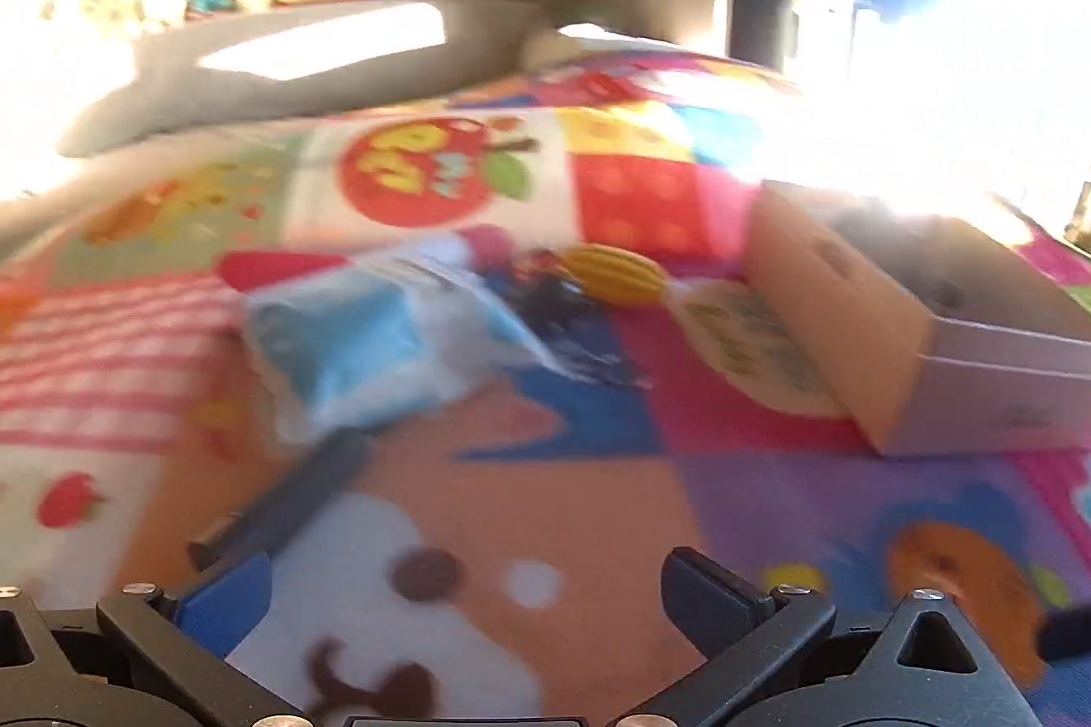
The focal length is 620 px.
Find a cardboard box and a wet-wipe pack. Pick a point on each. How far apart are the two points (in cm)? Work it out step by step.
Cardboard box: at (941, 339), depth ≈ 18.9 cm
Wet-wipe pack: at (372, 343), depth ≈ 23.0 cm
Gap in the image plane ≈ 22.2 cm
Depth gap = 23.0 − 18.9 = 4.1 cm
Total distance = √(gap in the image plane² + depth gap²) = √(22.2² + 4.1²) = 22.6 cm
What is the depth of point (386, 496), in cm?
21.2
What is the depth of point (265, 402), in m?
0.255
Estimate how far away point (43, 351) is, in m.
0.316
